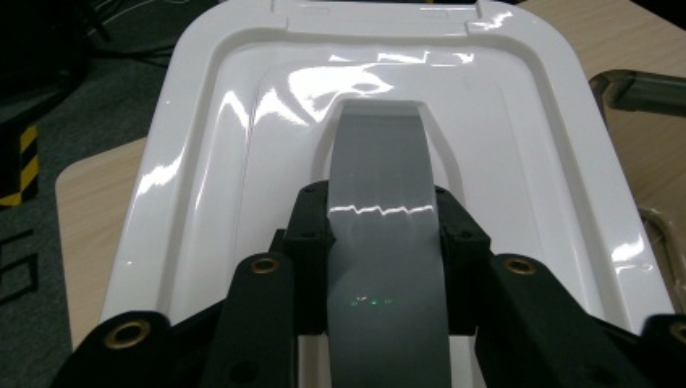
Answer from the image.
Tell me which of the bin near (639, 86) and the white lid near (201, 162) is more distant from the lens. the bin
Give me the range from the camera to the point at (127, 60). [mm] 1453 millimetres
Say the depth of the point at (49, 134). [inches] 48.2 inches
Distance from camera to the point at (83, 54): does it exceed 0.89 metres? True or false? true
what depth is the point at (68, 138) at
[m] 1.218 metres
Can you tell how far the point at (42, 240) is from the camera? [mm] 1010 millimetres
